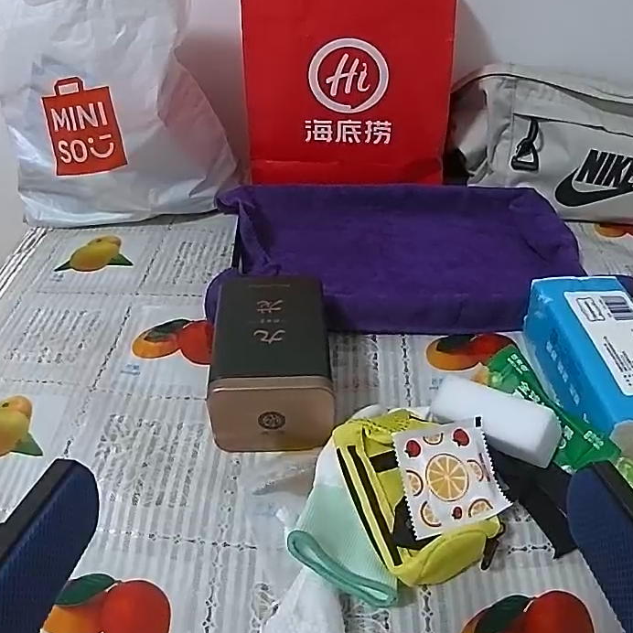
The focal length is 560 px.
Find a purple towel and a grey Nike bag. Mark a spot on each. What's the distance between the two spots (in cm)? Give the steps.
Purple towel: pixel (397, 257), depth ≈ 56.3 cm
Grey Nike bag: pixel (610, 149), depth ≈ 59.8 cm
Gap in the image plane ≈ 30.1 cm
Depth gap = 59.8 - 56.3 = 3.5 cm
Straight-line distance = √(gap in the image plane² + depth gap²) = √(30.1² + 3.5²) = 30.3 cm
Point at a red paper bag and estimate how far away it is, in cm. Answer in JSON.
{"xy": [346, 50], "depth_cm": 55.0}
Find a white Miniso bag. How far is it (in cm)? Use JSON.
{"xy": [112, 129], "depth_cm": 50.7}
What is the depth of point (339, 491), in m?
0.318
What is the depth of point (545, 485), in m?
0.345
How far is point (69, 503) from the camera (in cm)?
9.2
